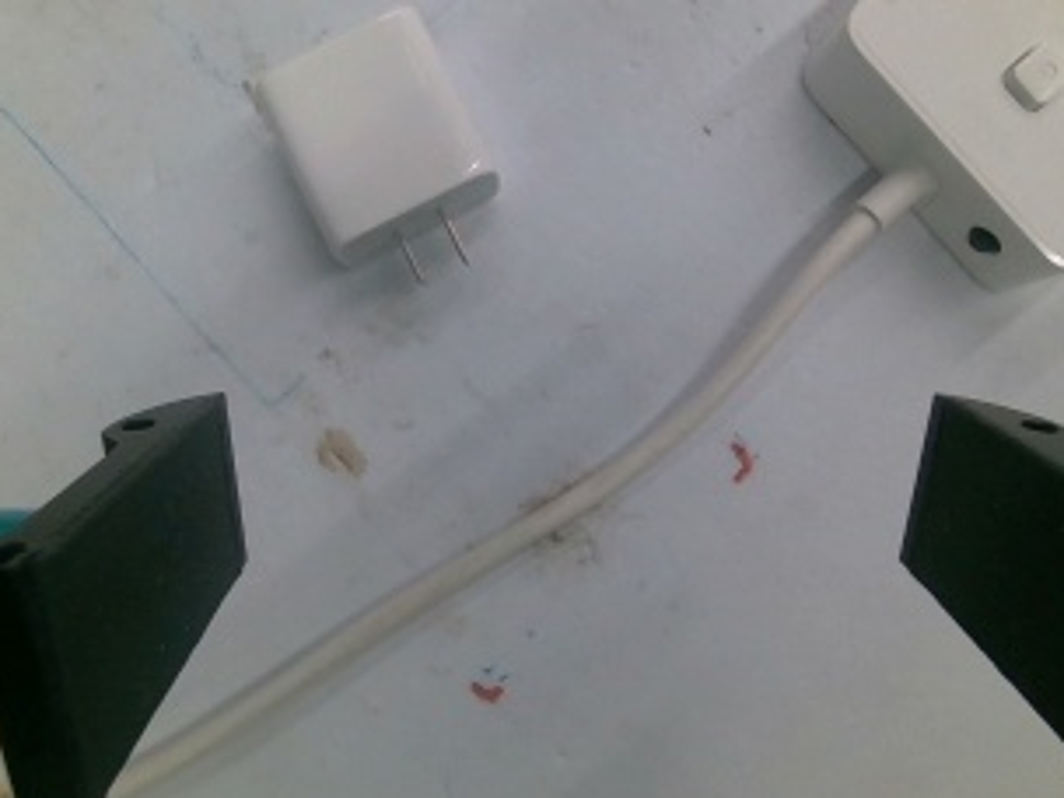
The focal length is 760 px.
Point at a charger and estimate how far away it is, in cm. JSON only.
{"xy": [376, 131], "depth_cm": 19.0}
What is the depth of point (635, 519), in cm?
21.5
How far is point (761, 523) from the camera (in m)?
0.214
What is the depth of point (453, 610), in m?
0.217
